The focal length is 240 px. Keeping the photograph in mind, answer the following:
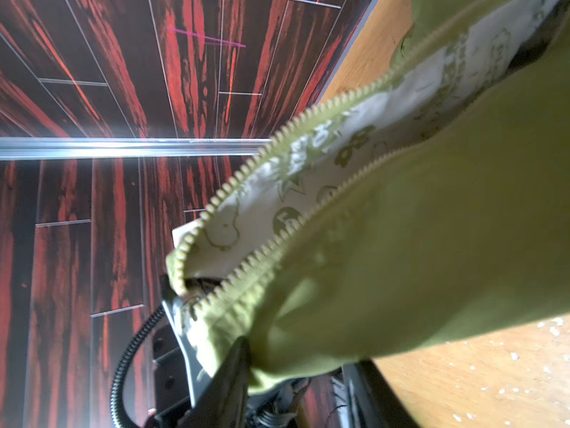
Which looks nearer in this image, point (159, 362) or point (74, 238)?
point (159, 362)

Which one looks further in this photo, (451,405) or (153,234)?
(153,234)

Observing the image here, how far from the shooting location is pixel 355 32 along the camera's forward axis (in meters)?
0.490

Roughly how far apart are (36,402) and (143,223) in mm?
410

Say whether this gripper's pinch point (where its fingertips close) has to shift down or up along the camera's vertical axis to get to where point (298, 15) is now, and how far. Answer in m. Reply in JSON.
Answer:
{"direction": "up", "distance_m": 0.404}

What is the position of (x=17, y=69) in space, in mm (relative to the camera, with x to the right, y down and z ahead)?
(-488, -248, 454)

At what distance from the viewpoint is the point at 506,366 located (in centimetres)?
28.7

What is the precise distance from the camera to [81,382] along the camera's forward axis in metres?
0.568

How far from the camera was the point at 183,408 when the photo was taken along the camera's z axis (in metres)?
0.142

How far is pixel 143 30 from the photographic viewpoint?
424mm

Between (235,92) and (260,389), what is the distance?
0.628m

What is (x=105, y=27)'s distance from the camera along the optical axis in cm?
41.1

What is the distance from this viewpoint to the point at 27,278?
0.589m

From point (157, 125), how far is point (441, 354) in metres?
0.800

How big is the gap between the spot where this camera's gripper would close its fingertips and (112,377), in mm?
713

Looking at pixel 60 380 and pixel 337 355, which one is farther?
pixel 60 380

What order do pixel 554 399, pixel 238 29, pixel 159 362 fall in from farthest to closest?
pixel 238 29, pixel 554 399, pixel 159 362

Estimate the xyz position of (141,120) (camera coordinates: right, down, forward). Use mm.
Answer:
(-377, -232, 641)

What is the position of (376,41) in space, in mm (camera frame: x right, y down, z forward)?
(170, -301, 435)

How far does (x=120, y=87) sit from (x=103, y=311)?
0.502 m

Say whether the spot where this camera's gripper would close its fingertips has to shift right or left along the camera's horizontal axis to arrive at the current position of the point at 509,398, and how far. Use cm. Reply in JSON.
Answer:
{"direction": "right", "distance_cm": 27.7}

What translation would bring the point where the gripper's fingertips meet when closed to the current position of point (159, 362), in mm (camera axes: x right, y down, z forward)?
(-85, 41, 66)

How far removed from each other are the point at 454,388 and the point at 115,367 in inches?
28.05

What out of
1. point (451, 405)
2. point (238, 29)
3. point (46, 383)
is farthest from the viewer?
point (46, 383)

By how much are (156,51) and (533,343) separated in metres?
0.710

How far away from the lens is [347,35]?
51.4 cm

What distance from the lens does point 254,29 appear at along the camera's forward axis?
45.9 centimetres
